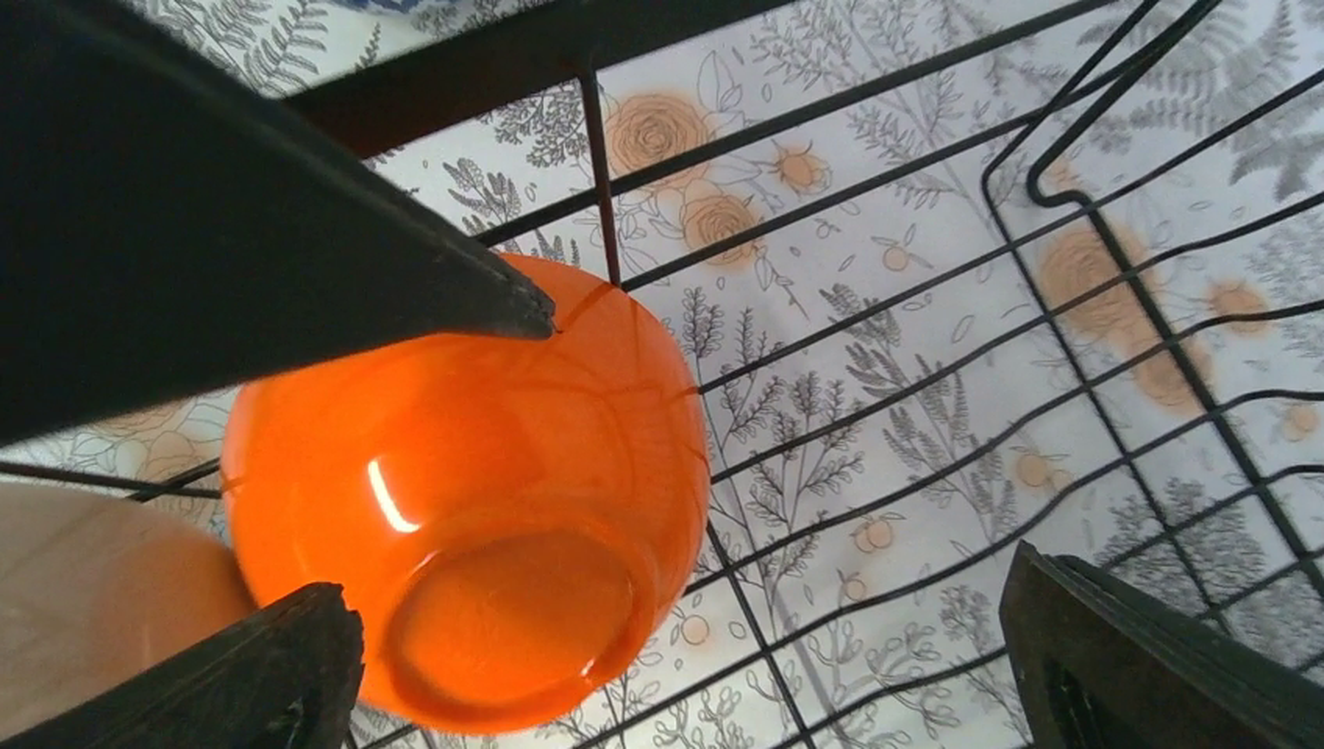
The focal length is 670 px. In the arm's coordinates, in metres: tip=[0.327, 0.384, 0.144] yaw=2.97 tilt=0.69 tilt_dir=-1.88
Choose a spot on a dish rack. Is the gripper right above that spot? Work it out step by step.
Dish rack: pixel (567, 38)
Where the gripper would land: (658, 596)
Offset right in the image ≈ -0.017 m
Offset up in the image ≈ 0.074 m
Image right, in the arm's axes = (cos(yaw), sin(yaw)) = (cos(2.97), sin(2.97)) = (-0.985, 0.171)
Image up, in the arm's axes = (-sin(yaw), cos(yaw)) = (-0.171, -0.985)
Move = offset right · image right + offset up · image up = -0.017 · (-0.985, 0.171) + 0.074 · (-0.171, -0.985) = (0.004, -0.076) m
Target = tip + move = (0.327, 0.384) + (0.004, -0.076) = (0.331, 0.308) m
Length of the move = √(0.004² + (-0.076)²) = 0.076 m
Lined up (within 0.02 m)? 0.076 ≥ 0.02, so no
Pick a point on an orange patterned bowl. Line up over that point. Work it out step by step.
Orange patterned bowl: pixel (466, 472)
Where the gripper would land: (658, 596)
Offset right in the image ≈ -0.035 m
Offset up in the image ≈ 0.022 m
Image right, in the arm's axes = (cos(yaw), sin(yaw)) = (cos(2.97), sin(2.97)) = (-0.985, 0.171)
Image up, in the arm's axes = (-sin(yaw), cos(yaw)) = (-0.171, -0.985)
Move = offset right · image right + offset up · image up = -0.035 · (-0.985, 0.171) + 0.022 · (-0.171, -0.985) = (0.031, -0.028) m
Target = tip + move = (0.327, 0.384) + (0.031, -0.028) = (0.358, 0.356) m
Length of the move = √(0.031² + (-0.028)²) = 0.042 m
Lined up already (within 0.02 m)? 0.042 ≥ 0.02, so no
